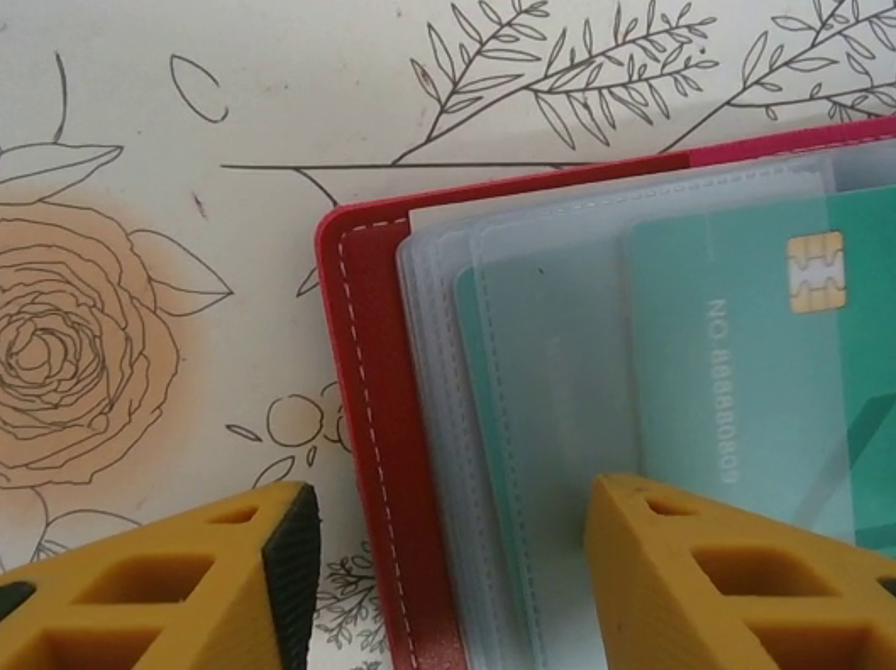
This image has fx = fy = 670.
### With respect to the image's vertical axis, is the card located at (808,340) displaced down or up from the red cover located at (361,237)?
down

### Across the image, toward the red cover located at (361,237), which way does the card located at (808,340) need to go? Left or right?
left

